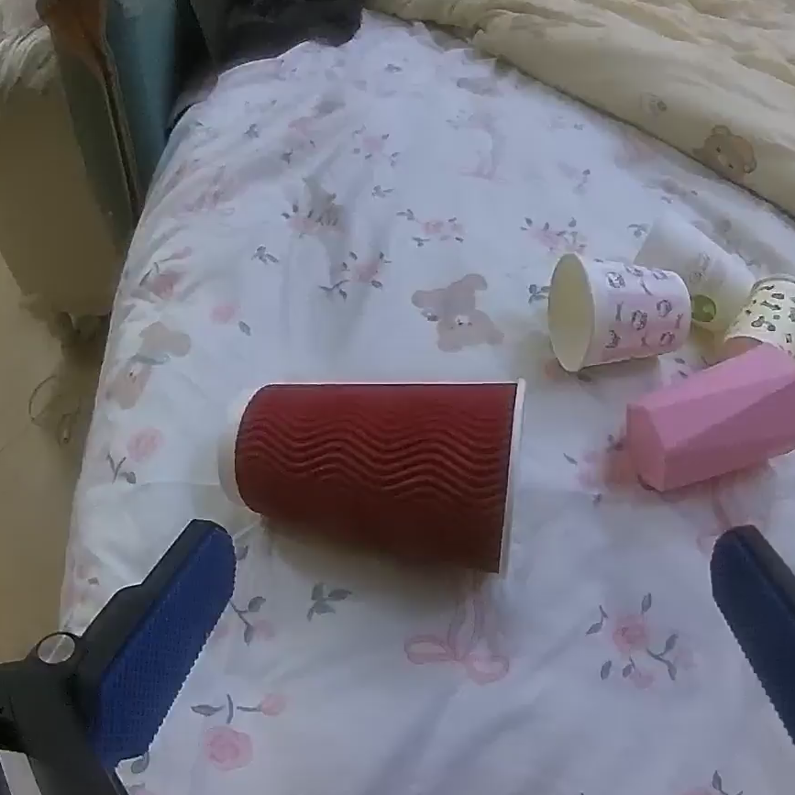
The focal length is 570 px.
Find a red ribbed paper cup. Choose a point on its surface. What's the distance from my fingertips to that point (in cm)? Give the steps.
Where the fingertips would meet: at (470, 513), depth ≈ 13.1 cm
Red ribbed paper cup: at (403, 471), depth ≈ 21.0 cm
Forward = object depth − fingertip depth = 21.0 − 13.1 = 7.9 cm
Right of the fingertips ≈ -2.5 cm
Down from the fingertips ≈ 0.5 cm
Straight-line distance = √(forward² + right² + down²) = √(7.9² + (-2.5)² + 0.5²) = 8.3 cm
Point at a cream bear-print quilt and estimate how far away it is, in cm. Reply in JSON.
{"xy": [557, 753], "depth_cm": 20.0}
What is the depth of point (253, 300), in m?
0.339
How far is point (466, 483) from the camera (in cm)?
20.4
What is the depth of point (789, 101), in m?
0.522
